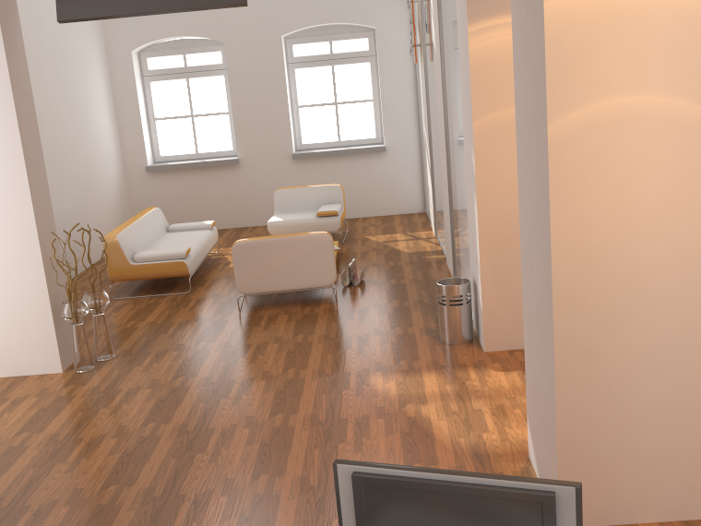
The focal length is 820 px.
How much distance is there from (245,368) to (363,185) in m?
6.25

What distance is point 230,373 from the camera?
5845 mm

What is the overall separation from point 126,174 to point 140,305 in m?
4.38

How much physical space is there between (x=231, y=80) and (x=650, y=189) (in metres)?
9.07

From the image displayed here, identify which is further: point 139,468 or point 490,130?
point 490,130

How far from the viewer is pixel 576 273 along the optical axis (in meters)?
3.27

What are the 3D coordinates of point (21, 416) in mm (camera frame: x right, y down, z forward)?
(-2165, 1012, 5376)

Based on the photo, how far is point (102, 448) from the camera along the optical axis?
477 centimetres

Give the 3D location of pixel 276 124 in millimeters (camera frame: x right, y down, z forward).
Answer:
(-1052, -1967, 11632)

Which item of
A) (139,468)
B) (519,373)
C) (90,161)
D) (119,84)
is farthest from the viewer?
(119,84)

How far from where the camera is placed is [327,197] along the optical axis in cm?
1057

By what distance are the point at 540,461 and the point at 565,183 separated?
1.42 metres

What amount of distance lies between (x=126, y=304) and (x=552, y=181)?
5779 mm

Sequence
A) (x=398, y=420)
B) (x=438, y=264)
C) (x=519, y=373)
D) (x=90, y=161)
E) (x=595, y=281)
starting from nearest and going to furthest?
(x=595, y=281) → (x=398, y=420) → (x=519, y=373) → (x=438, y=264) → (x=90, y=161)

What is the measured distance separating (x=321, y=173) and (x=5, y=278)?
6.27 meters

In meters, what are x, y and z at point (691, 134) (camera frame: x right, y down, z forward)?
(1.31, -0.49, 3.15)

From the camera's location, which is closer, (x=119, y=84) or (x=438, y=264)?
(x=438, y=264)

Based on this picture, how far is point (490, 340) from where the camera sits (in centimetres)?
580

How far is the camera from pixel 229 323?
7098mm

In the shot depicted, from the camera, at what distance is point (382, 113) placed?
11.6 metres

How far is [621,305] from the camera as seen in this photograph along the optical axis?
10.8 ft

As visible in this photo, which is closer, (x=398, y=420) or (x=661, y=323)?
(x=661, y=323)

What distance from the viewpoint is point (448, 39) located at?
22.2ft
